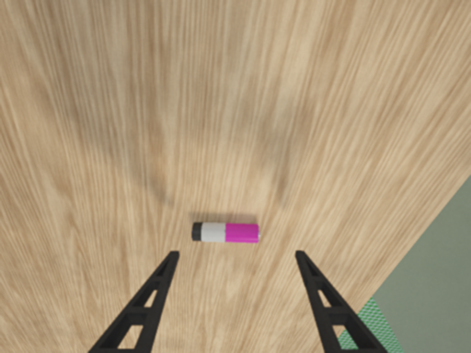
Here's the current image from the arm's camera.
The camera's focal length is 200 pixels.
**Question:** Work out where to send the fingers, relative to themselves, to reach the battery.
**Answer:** Roughly 0.8 cm to the left, 0.3 cm up and 1.6 cm forward.

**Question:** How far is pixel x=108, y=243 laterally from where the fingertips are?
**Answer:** My estimate is 11.1 cm to the left.

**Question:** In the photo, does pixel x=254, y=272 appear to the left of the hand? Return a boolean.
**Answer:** false

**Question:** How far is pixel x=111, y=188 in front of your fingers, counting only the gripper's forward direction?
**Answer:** Approx. 3.0 cm.

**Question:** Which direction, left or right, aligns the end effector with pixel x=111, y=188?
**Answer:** Pretty sure it's left.

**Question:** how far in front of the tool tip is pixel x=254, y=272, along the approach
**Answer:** 2.9 cm in the pointing direction.

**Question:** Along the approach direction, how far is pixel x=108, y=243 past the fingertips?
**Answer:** 3.1 cm from the fingertips.

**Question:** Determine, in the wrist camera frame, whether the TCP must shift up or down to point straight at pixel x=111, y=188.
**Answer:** Camera frame says up.

